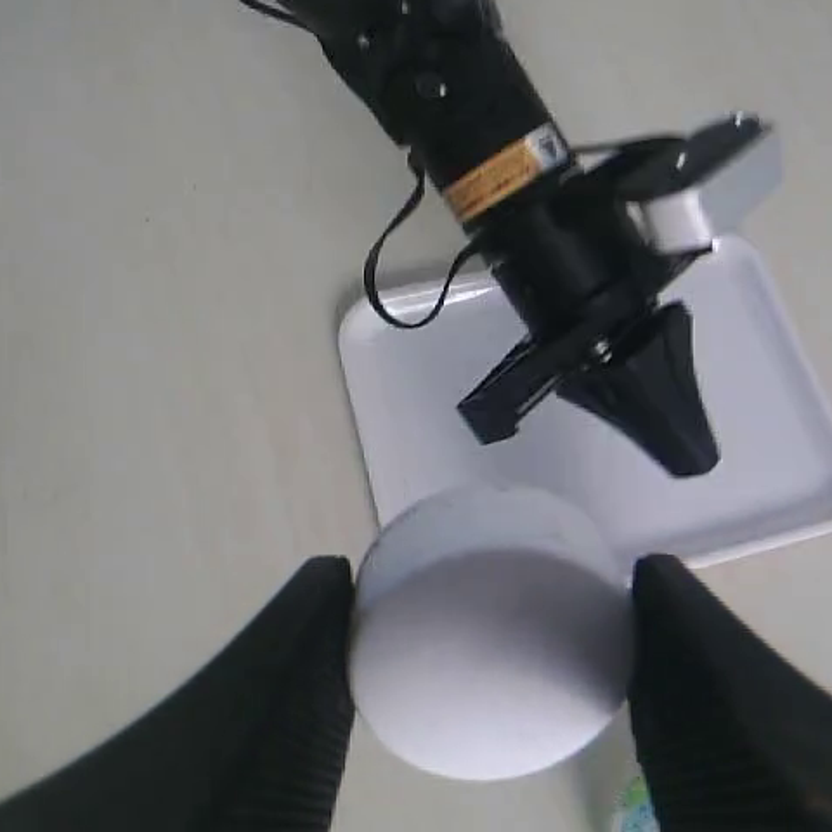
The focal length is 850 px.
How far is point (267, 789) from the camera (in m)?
0.078
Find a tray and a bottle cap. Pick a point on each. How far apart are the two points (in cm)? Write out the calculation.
Tray: pixel (782, 434), depth ≈ 48.5 cm
Bottle cap: pixel (487, 635), depth ≈ 9.8 cm
Gap in the image plane ≈ 16.8 cm
Depth gap = 48.5 - 9.8 = 38.7 cm
Straight-line distance = √(gap in the image plane² + depth gap²) = √(16.8² + 38.7²) = 42.2 cm
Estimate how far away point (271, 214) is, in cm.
52.6
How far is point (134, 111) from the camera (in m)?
0.549
